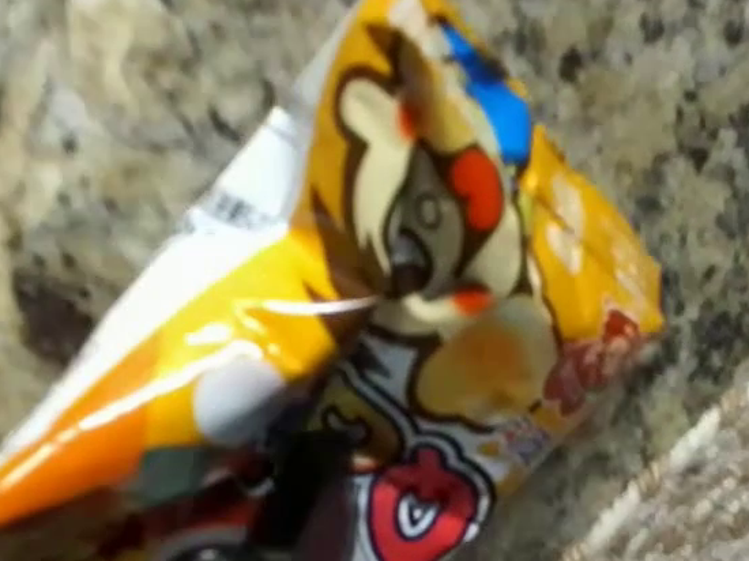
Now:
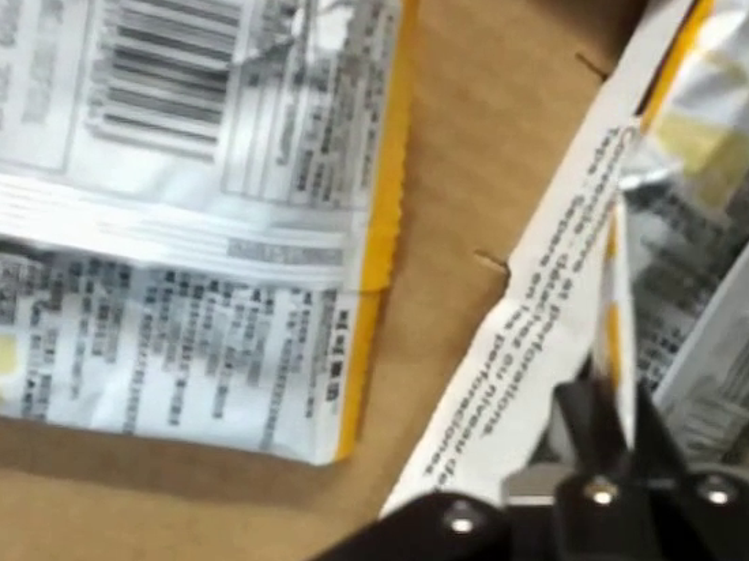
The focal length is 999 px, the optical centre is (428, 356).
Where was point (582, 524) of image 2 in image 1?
on the gripper
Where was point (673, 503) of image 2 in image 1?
on the gripper
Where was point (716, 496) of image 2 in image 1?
on the gripper
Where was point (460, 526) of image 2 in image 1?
on the gripper
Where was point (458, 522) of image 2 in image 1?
on the gripper
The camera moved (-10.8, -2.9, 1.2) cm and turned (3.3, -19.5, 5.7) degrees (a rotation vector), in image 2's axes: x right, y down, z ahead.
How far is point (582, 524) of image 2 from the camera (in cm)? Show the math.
In image 1: it moves with the camera, so can't triangulate
Depth by eye: about 12.0 cm
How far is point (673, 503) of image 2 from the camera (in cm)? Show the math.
In image 1: it moves with the camera, so can't triangulate
Depth by eye: about 12.7 cm
